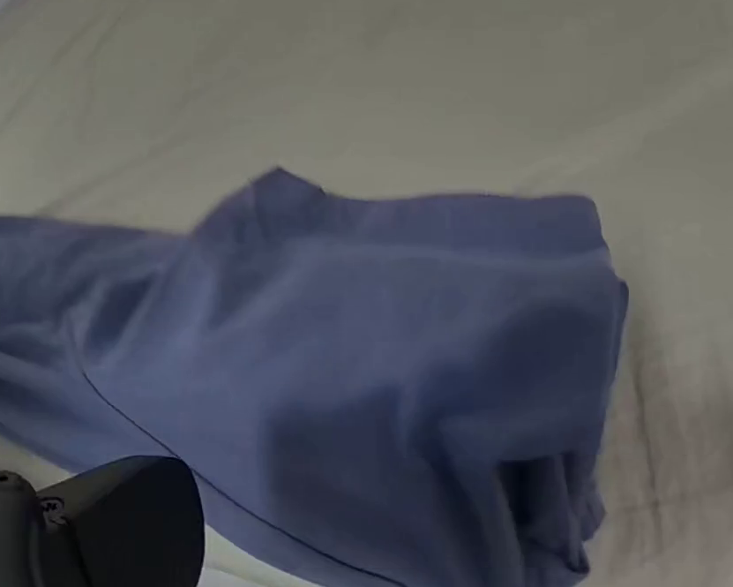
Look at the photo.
Ranking the surface at x=39, y=234 and the surface at x=641, y=309 by depth, the farther comes out as the surface at x=39, y=234.
Between the surface at x=594, y=114 and the surface at x=141, y=561, the one closer to the camera is the surface at x=141, y=561.
In camera coordinates, the surface at x=731, y=574 has a depth of 5.0 in.
Going straight from the surface at x=512, y=28 to the surface at x=39, y=234 covers 14.3 in.
The distance of the surface at x=594, y=114 from the surface at x=238, y=580 is about 11.4 in.
The surface at x=512, y=28 lies at roughly 11.9 in from the camera.
